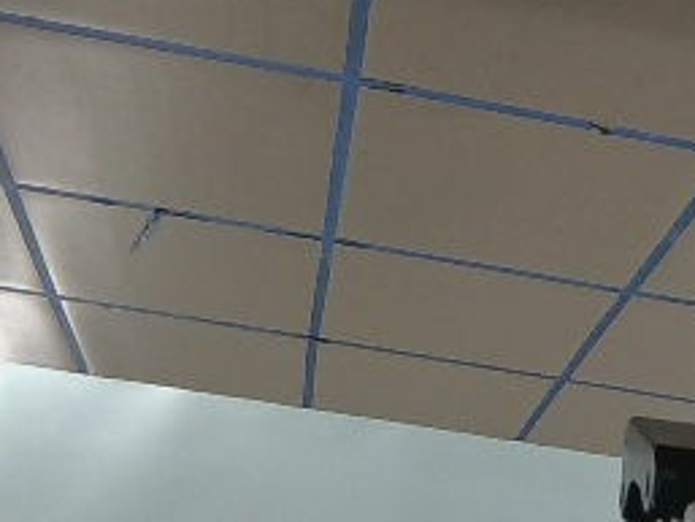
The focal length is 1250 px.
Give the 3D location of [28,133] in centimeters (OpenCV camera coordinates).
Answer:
(-21.0, -8.5, 86.5)

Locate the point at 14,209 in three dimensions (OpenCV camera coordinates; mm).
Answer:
(-251, -40, 994)

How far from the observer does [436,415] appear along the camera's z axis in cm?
133.8

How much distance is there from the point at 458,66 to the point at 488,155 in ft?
0.337

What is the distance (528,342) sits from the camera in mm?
1093

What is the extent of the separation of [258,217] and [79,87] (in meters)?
0.187

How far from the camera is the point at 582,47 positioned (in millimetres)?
662

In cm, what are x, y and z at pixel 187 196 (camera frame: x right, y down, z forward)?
(-11.3, -4.7, 92.0)

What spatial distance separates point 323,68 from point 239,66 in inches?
1.98

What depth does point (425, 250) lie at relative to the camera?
94.3cm

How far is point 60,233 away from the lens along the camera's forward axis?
1026mm

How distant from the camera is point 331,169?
0.842 meters

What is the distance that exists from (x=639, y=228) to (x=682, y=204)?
5.0 centimetres

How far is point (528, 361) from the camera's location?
1.137 meters

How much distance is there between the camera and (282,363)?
125.1cm

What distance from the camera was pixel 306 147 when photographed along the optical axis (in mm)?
818
